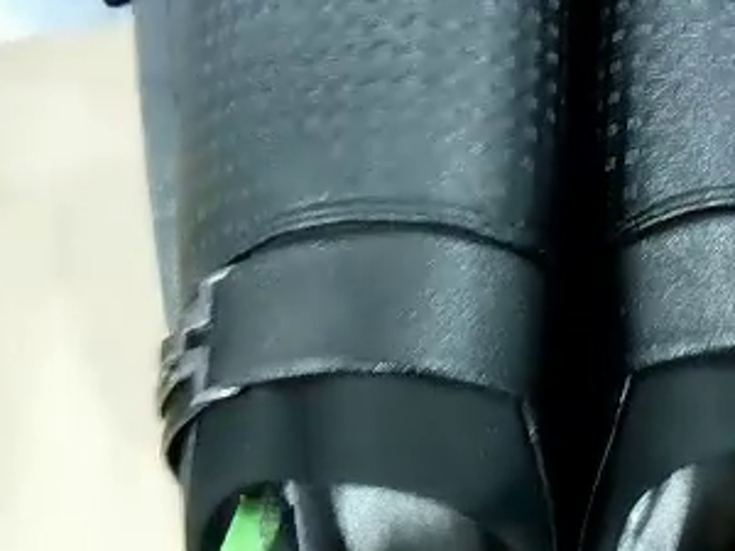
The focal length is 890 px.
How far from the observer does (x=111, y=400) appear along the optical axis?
12.69 inches

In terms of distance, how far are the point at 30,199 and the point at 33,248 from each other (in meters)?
0.019

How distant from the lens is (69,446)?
12.78 inches

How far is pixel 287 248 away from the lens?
0.122 metres

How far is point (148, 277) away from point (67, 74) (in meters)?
0.088

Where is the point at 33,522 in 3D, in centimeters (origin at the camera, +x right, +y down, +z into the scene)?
(-13.4, 9.6, 32.7)

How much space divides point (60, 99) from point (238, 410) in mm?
252

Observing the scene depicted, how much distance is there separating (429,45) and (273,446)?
60 millimetres

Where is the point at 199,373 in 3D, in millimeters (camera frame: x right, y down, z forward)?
(-24, 13, 122)

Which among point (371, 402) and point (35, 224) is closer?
point (371, 402)

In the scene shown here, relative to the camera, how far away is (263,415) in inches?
4.56

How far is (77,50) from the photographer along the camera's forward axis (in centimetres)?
33.1

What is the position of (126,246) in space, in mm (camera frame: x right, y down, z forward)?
(-90, -11, 323)

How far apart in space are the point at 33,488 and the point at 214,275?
243mm

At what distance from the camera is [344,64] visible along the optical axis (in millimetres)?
125

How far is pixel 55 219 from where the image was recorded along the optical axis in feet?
1.077

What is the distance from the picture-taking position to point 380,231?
11.9cm

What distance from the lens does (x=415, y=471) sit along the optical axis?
0.360ft

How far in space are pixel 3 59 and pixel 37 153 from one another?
4.5 centimetres
